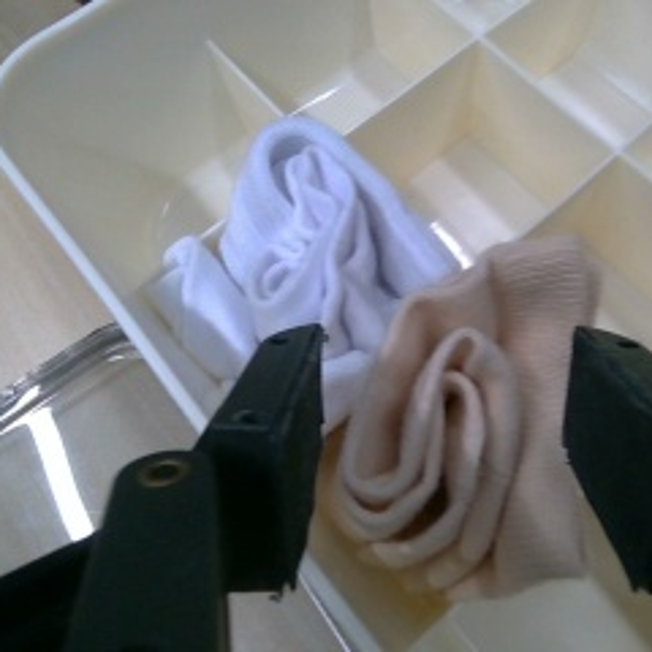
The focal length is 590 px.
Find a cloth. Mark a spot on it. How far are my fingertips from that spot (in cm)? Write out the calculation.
Where the fingertips would meet: at (435, 360), depth ≈ 11.2 cm
Cloth: at (455, 503), depth ≈ 12.5 cm
Ahead = object depth - fingertip depth = 12.5 - 11.2 = 1.3 cm
Right of the fingertips ≈ 0.5 cm
Down from the fingertips ≈ 3.1 cm
Distance = √(ahead² + right² + down²) = √(1.3² + 0.5² + 3.1²) = 3.4 cm
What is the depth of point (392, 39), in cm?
22.0
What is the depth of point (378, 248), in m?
0.14
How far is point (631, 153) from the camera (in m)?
0.18
